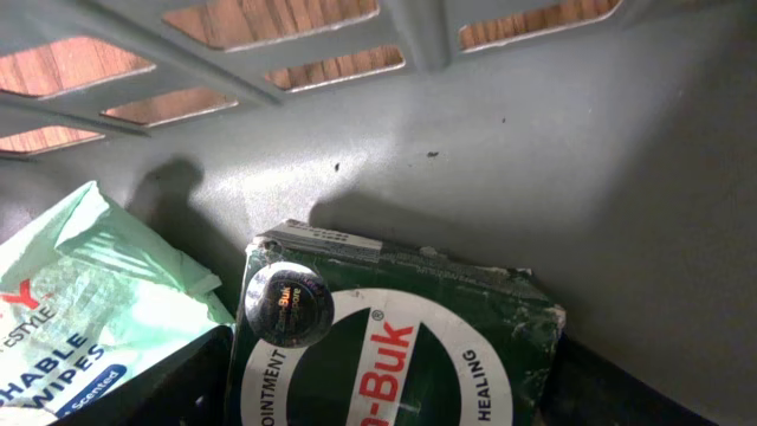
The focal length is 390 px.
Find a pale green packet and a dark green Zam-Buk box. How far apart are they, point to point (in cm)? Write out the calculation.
Pale green packet: at (109, 301), depth ~ 9.1 cm
Dark green Zam-Buk box: at (432, 355), depth ~ 7.3 cm
Difference in the image plane ~ 7.5 cm
Depth difference = 9.1 - 7.3 = 1.8 cm
Total distance = sqrt(difference in the image plane**2 + depth difference**2) = sqrt(7.5**2 + 1.8**2) = 7.7 cm
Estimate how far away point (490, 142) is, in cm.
9.0
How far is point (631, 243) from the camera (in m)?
0.088
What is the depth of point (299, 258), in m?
0.072
